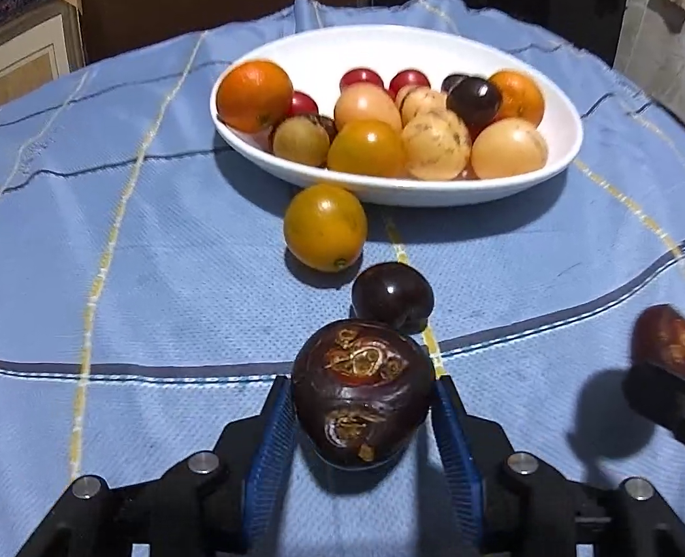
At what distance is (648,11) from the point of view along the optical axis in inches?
36.94

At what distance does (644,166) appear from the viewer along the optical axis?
21.4cm

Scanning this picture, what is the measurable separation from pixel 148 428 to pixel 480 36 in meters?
0.522

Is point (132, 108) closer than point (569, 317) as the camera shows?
No

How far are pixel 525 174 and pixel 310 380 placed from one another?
0.477ft

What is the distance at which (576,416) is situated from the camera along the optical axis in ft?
0.461

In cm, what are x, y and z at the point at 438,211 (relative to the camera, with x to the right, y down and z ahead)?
(5.2, -3.7, 21.4)

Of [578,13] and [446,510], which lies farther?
[578,13]

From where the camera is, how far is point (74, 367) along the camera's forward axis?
0.514ft

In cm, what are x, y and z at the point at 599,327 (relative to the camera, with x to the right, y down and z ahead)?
(12.5, 2.3, 16.6)

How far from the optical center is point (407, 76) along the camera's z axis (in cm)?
26.0

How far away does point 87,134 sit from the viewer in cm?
29.2

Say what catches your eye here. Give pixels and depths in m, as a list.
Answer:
- orange fruit (325, 226): 0.168 m
- blue striped cloth (106, 264): 0.195 m
- dark brown mangosteen (360, 391): 0.106 m
- white oval bowl (563, 152): 0.207 m
- dark plum (392, 296): 0.149 m

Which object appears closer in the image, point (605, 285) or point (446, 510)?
point (446, 510)

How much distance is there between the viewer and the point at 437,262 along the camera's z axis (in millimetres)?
193

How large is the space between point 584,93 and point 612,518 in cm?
38.8

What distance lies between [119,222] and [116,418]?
0.124 metres

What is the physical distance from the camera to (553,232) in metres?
0.206
